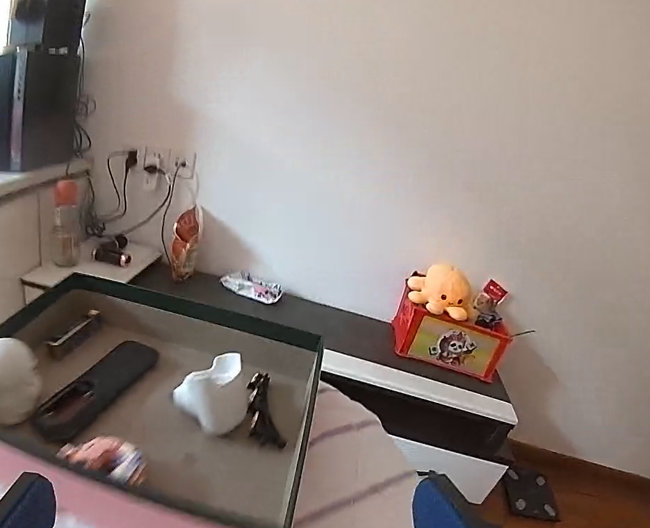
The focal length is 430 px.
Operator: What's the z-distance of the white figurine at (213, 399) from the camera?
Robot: I'd estimate 31.3 centimetres.
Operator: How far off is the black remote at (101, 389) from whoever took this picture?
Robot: The depth is 31.1 centimetres.
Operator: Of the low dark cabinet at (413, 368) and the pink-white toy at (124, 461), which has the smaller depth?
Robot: That would be the pink-white toy.
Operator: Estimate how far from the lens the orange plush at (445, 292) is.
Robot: Around 116.2 centimetres.
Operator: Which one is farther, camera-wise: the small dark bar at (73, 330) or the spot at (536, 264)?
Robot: The farther one is the spot at (536, 264).
